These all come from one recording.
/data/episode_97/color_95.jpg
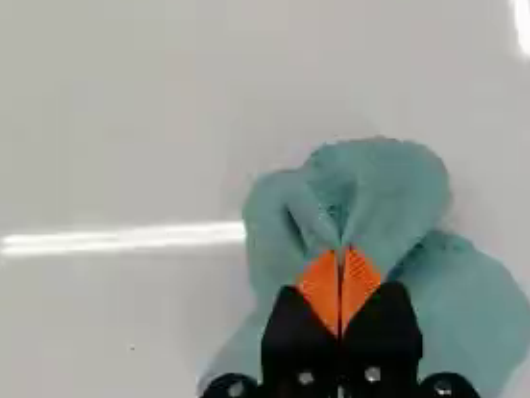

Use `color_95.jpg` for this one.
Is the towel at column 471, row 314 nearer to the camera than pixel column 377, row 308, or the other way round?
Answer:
pixel column 377, row 308
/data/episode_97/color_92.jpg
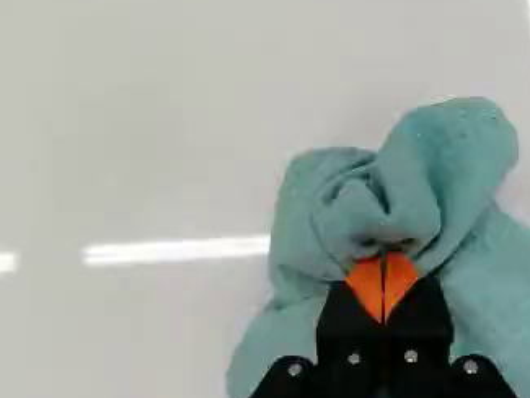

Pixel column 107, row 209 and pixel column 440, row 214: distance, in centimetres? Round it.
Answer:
19
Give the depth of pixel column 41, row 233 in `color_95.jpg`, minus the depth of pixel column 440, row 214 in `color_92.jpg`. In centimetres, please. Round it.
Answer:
18
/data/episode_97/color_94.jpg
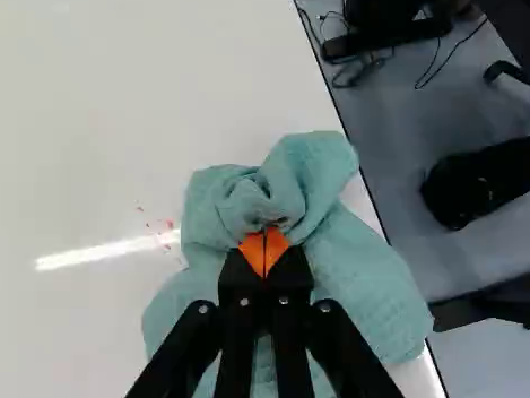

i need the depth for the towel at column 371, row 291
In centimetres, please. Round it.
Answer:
17
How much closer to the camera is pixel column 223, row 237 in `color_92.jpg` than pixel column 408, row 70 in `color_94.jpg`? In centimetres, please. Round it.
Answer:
93
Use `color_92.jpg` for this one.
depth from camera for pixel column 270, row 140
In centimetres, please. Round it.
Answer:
25
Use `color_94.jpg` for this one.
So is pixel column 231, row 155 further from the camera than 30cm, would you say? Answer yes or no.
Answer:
no
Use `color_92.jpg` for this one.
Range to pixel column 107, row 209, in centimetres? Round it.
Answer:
26
